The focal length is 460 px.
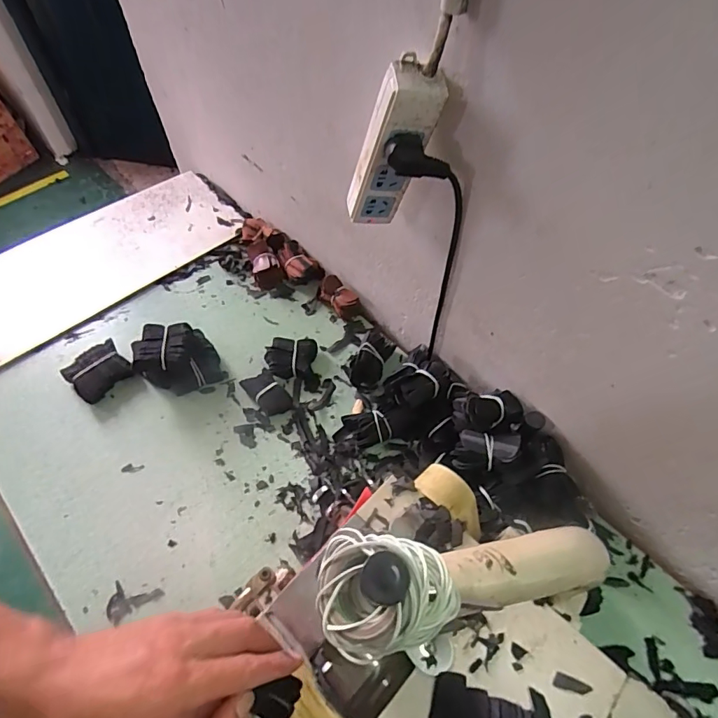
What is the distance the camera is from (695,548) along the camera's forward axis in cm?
51.7

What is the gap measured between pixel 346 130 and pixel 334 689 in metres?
0.553

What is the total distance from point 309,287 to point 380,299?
0.515ft

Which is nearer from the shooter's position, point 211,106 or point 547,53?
point 547,53

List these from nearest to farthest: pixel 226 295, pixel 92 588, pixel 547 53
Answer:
pixel 547 53, pixel 92 588, pixel 226 295

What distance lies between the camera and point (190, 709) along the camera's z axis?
0.278 m

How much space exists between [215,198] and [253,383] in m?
0.441

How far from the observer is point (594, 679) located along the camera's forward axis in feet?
1.223

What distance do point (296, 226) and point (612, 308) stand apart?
0.517 m

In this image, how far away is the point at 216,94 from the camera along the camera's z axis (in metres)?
0.790

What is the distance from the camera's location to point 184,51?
2.435ft

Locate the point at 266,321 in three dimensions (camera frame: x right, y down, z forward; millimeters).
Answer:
(-148, -60, 742)

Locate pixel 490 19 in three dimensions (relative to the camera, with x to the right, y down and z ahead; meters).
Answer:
(0.103, -0.264, 0.360)

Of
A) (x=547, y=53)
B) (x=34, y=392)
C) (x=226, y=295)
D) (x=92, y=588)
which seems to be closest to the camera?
(x=547, y=53)

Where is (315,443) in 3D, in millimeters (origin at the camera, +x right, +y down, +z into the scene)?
(-59, 114, 627)

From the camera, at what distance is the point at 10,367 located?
26.28 inches

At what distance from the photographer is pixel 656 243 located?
1.174 feet

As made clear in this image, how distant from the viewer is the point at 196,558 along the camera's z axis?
0.541m

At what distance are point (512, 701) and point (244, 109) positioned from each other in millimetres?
829

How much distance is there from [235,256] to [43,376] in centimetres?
34.8

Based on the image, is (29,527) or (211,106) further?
(211,106)

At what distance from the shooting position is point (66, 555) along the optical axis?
1.770ft
